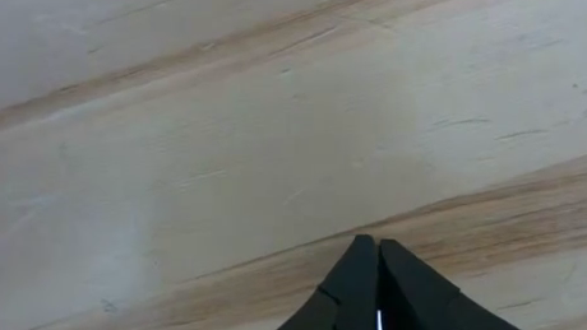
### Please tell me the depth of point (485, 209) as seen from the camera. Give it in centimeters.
I'd estimate 9.6cm.

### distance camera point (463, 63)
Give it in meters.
I'd say 0.092m.

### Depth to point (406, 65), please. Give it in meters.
Roughly 0.094m from the viewpoint.

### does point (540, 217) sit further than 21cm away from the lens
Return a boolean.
False

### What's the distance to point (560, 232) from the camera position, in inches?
Roughly 3.7in.

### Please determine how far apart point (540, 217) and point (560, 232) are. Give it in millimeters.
Roughly 7mm in a straight line.

